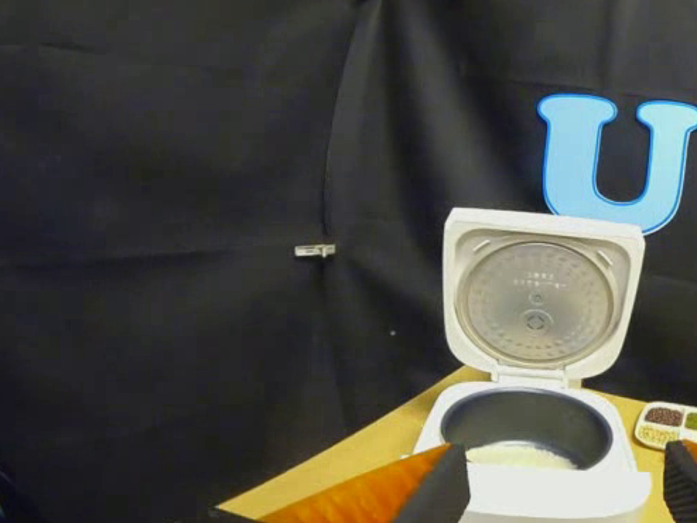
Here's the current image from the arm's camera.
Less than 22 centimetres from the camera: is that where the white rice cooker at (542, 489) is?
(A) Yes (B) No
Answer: B
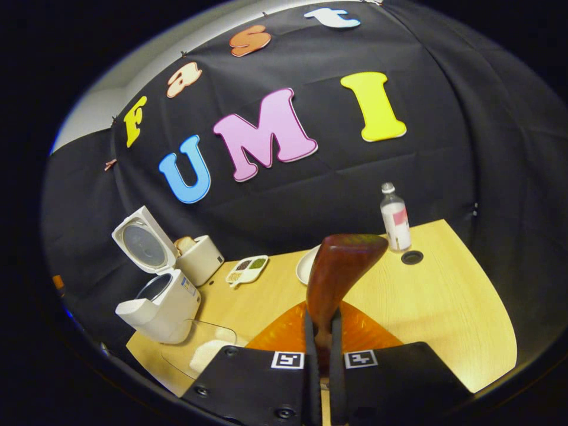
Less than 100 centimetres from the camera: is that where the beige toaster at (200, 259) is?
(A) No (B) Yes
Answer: B
